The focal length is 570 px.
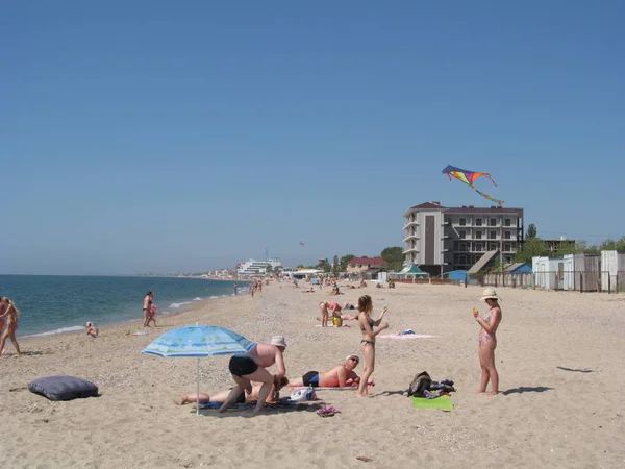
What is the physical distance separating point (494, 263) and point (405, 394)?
69.0m

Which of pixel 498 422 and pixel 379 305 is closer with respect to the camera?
pixel 498 422

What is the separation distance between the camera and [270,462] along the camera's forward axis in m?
5.90

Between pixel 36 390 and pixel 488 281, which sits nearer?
pixel 36 390

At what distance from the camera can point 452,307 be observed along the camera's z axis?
28.9 metres

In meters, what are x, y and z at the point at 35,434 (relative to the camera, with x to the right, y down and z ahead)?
(-3.34, 2.41, 6.87)

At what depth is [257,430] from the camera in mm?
6922

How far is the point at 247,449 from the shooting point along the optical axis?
20.5ft

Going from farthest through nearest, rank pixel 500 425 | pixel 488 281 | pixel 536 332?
pixel 488 281 > pixel 536 332 > pixel 500 425

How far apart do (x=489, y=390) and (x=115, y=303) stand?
159 ft

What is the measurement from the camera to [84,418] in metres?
7.59

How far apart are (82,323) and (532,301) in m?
24.8

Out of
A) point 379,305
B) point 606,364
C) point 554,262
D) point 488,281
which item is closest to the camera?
point 606,364

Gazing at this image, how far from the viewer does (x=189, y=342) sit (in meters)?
7.22

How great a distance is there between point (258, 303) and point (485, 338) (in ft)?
121

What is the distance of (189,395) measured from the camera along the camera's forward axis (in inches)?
326

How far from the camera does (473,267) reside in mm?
78188

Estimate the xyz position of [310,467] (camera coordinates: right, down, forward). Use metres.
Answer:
(-0.02, 2.35, 5.72)

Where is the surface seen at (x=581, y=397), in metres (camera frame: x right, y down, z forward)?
(3.84, 2.33, 8.10)

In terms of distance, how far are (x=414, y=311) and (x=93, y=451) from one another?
2228cm

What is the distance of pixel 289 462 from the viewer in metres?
5.87

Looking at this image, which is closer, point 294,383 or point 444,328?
point 294,383

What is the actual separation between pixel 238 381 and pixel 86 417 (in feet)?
6.76
